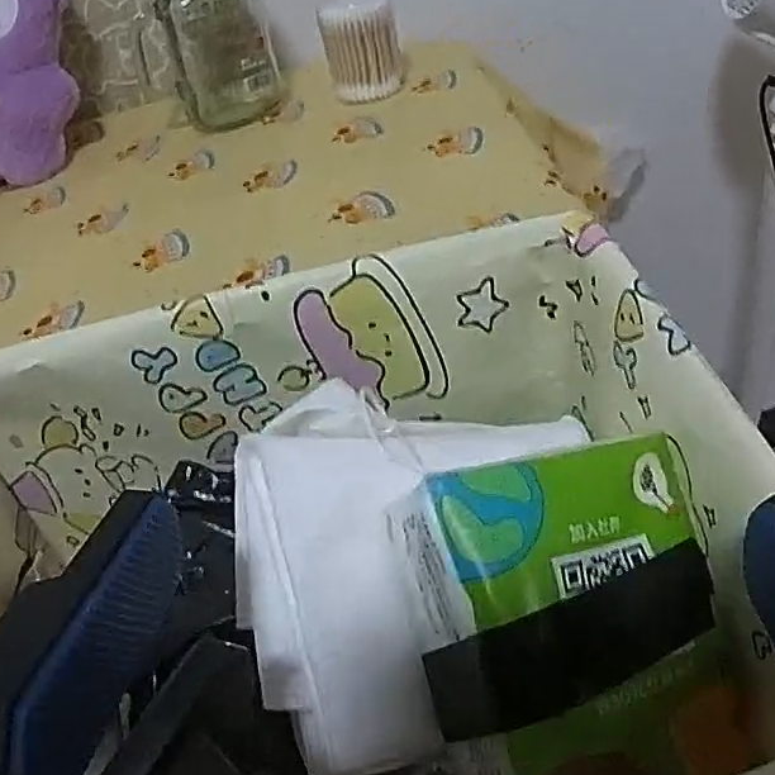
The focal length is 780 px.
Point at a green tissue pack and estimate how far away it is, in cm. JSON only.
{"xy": [569, 559], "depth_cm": 12.6}
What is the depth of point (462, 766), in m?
0.120
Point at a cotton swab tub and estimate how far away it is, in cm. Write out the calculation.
Pixel: (360, 44)
Opposite edges: (325, 60), (401, 41)
Apparent size = sqrt((401 - 325)^2 + (60 - 41)^2) = 78 px
Physical size ≈ 5.8 cm
Distance from the camera = focal length * physical size / apparent size = 780 * 5.8 / 78 = 58.0 cm
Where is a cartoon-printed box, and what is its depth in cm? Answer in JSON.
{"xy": [239, 342], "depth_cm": 19.2}
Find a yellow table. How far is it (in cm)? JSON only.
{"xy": [212, 191], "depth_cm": 47.5}
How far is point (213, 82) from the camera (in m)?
0.541
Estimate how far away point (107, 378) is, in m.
0.186
